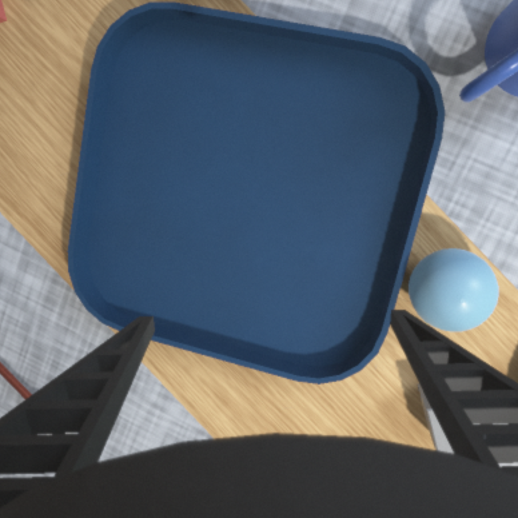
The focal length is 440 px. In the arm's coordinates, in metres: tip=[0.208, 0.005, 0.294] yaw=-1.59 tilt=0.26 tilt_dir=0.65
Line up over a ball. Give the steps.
Ball: pixel (453, 290)
Spot straight below the gripper: (314, 237)
Offset right in the picture ≈ 0.090 m
Offset up in the picture ≈ -0.028 m
Picture right, in the arm's axes = (cos(yaw), sin(yaw)) = (cos(-1.59), sin(-1.59)) = (-0.019, -1.000)
Picture up, in the arm's axes = (-sin(yaw), cos(yaw)) = (1.000, -0.019)
Move = offset right * picture right + offset up * picture up = 0.090 * (-0.019, -1.000) + (-0.028) * (1.000, -0.019) = (-0.030, -0.089) m
New position = tip + move = (0.208, 0.005) + (-0.030, -0.089) = (0.178, -0.084) m
Distance to move = sqrt((-0.030)^2 + (-0.089)^2) = 0.094 m
Lined up already (within 0.02 m)? 0.094 >= 0.02, so no
